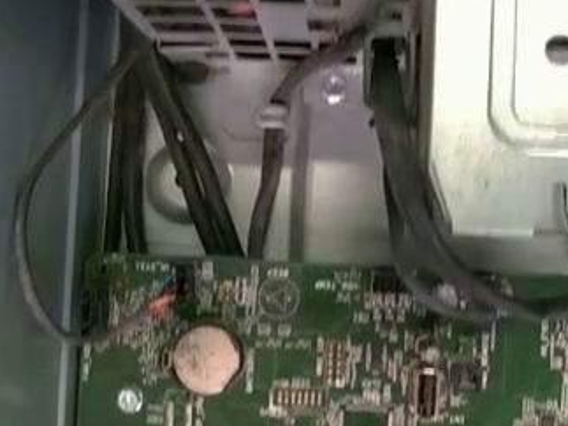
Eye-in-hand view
(1) camera-to-surface at x=173, y=333 minus camera-to-metal drive cage located at x=561, y=64?
Solution: 8.5cm
(2) distance from camera to the surface at x=32, y=375?
Solution: 19.2cm
(3) From where this photo was taken, how far away is the surface at x=30, y=372?
Solution: 19.0cm
(4) Is the camera closer to the surface at x=162, y=300 than to the surface at x=296, y=190? (yes/no)
Solution: Yes
